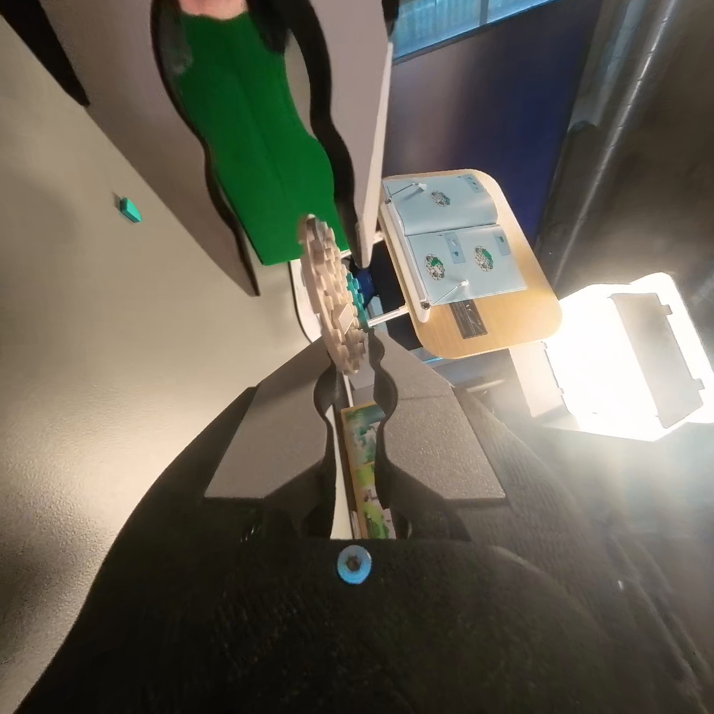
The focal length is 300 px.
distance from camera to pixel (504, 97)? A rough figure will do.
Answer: 117 centimeters.
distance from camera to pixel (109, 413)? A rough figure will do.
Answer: 10 centimeters.
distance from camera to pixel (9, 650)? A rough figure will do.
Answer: 7 centimeters.
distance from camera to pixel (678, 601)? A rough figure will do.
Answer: 327 centimeters.
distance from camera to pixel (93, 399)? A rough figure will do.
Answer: 10 centimeters.
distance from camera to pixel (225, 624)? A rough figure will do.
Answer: 4 centimeters.
